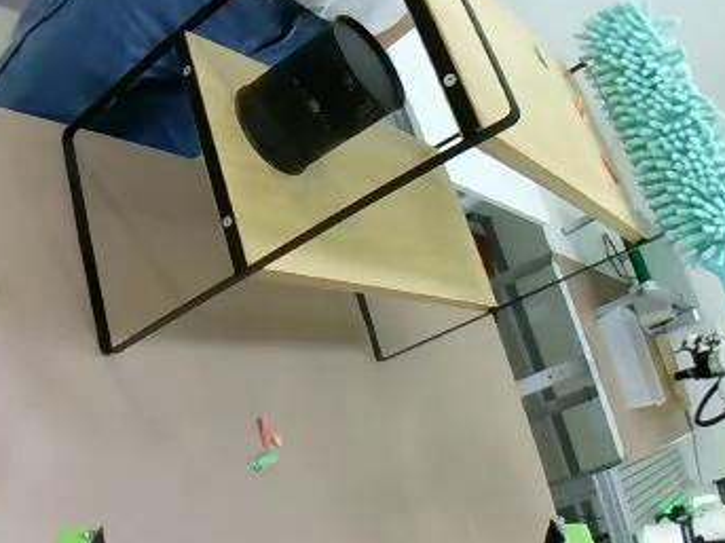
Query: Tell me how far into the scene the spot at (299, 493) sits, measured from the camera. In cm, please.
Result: I'd estimate 71.6 cm.
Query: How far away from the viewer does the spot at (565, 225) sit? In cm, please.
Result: It's about 214.8 cm away.
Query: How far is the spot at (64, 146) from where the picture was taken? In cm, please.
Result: Somewhere near 66.4 cm.
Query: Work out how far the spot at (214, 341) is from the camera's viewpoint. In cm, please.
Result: I'd say 72.1 cm.
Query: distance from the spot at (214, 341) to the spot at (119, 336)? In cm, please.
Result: Around 12.0 cm.
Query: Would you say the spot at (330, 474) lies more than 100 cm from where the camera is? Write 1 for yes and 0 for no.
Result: 0
